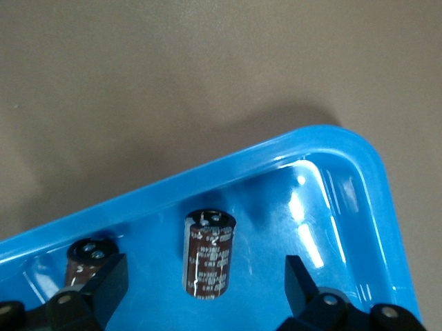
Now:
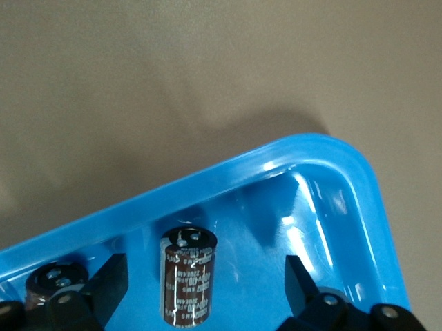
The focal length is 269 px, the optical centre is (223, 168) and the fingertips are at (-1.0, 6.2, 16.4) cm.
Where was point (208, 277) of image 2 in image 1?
[228, 253]
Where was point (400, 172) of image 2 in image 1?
[409, 164]
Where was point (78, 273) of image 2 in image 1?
[110, 248]
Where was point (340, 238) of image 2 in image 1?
[350, 225]
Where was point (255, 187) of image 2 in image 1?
[272, 174]
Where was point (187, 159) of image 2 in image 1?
[209, 148]
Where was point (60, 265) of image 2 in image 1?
[94, 240]
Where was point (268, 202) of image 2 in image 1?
[285, 188]
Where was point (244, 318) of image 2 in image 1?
[257, 296]
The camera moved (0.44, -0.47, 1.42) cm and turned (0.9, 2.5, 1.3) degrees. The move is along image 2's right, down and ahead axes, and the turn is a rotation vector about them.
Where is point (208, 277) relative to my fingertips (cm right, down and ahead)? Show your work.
Same point in image 1: (228, 253)
Lens distortion: small
Corrected for the turn = (228, 253) rotated by (-0.9, -2.5, -1.3) degrees = (218, 258)
Shift in y = 258 − 277 = -19 px
Pixels from centre = 258 − 168 = 90 px
Depth = (focal length × move down − pixels from centre × move ahead) / shift = (269 × (-0.47) − 90 × 1.42) / (-19) = (-126.43 − 127.8) / (-19) = -254.23 / (-19) = 13.4 cm
Right of the camera = (x − centre x) × depth / focal length = (208 − 223) × 13.4 / 269 = -0.7 cm
Down from the camera = (y − centre y) × depth / focal length = (277 − 168) × 13.4 / 269 = 5.4 cm
Offset = (right, down, depth) − fingertips = (-0.7, 5.4, 13.4) − (-1.0, 6.2, 16.4) = (0.3, -0.8, -3.0) cm
Between the fingers? maybe
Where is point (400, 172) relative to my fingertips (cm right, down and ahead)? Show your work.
Same point in image 1: (409, 164)
Lens distortion: small
Corrected for the turn = (409, 164) rotated by (-0.9, -2.5, -1.3) degrees = (392, 164)
Shift in x = 392 − 400 = -8 px, too small to triangulate
Estimated depth ≈ 15.3 cm
Right of the camera = (x − centre x) × depth / focal length = (400 − 223) × 15.3 / 269 = 10.1 cm
Down from the camera = (y − centre y) × depth / focal length = (172 − 168) × 15.3 / 269 = 0.2 cm
Offset = (right, down, depth) − fingertips = (10.1, 0.2, 15.3) − (-1.0, 6.2, 16.4) = (11.1, -6.0, -1.1) cm
Between the fingers? no
